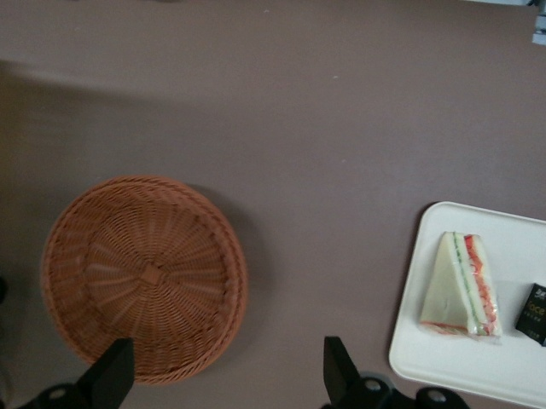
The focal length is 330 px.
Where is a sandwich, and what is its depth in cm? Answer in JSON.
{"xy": [461, 285], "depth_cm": 45.9}
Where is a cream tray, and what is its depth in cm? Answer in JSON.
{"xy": [451, 358], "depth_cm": 48.3}
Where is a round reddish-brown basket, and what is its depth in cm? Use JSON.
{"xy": [144, 273], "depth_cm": 49.7}
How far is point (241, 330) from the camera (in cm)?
50.2
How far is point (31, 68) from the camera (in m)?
0.511
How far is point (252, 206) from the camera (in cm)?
49.6
